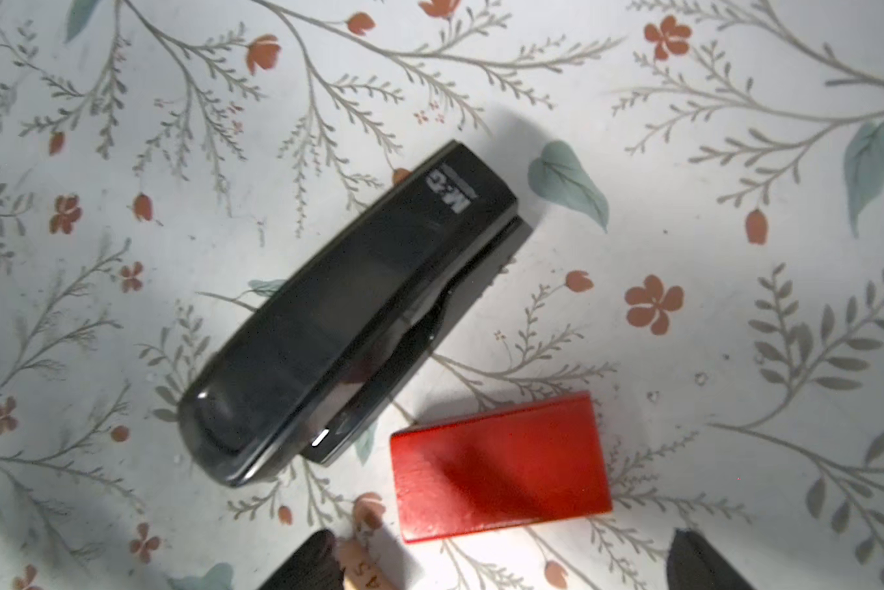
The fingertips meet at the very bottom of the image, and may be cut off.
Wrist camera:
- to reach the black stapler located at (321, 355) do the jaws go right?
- No
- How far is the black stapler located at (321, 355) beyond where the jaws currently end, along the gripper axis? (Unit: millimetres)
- ~25 mm
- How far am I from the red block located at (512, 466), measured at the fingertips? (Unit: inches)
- ~1.1 in
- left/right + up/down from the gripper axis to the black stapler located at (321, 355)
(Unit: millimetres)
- Left by 45 mm, then up by 32 mm
